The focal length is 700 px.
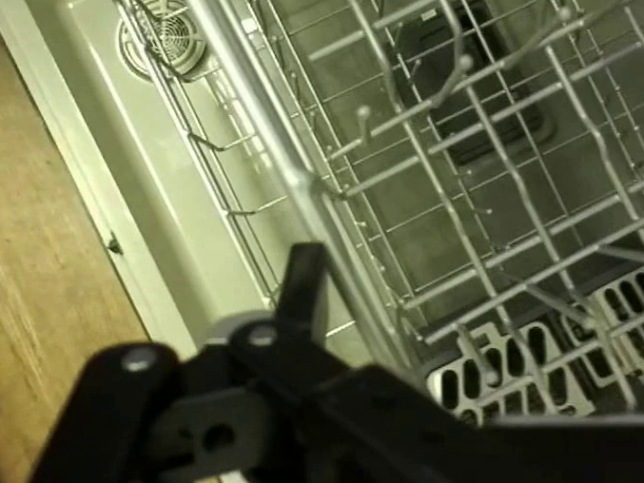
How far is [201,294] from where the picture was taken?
0.672m

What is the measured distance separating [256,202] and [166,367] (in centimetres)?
55.7

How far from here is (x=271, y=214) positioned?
2.169 ft

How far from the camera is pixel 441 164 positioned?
25.71 inches

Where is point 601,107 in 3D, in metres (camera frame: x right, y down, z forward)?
(0.267, -0.127, 0.638)

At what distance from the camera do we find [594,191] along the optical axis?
64.3cm

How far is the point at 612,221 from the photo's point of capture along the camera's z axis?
2.109 feet

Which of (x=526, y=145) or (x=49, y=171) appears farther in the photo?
(x=49, y=171)

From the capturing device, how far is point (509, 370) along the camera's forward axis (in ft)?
1.547

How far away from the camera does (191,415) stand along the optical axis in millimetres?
113

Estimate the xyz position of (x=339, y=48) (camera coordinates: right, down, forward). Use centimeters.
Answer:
(1.6, -18.1, 64.5)

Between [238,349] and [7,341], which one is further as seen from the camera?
[7,341]

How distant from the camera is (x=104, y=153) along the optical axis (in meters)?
0.671

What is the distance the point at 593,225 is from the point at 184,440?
60.0 centimetres

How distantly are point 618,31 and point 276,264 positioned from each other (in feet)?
1.297

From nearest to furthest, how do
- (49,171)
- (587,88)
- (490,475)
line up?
(490,475) → (587,88) → (49,171)

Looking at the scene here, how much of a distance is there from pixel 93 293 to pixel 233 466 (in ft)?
2.657

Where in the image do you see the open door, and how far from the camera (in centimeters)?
(63, 80), 67.0 centimeters
